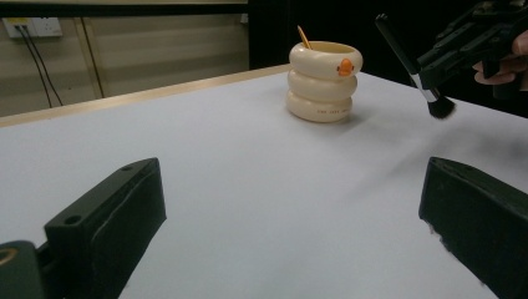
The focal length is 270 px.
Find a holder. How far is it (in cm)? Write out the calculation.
Pixel: (324, 80)
Endpoints: (289, 70), (355, 86)
Apparent size = sqrt((355 - 289)^2 + (86 - 70)^2) = 68 px
Actual size: about 9.5 cm
Depth = focal length * actual size / apparent size = 270 * 9.5 / 68 = 37.7 cm
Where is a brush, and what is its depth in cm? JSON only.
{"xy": [411, 61], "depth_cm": 25.9}
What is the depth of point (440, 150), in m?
0.347
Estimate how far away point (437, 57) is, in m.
0.278
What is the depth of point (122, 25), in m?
1.314
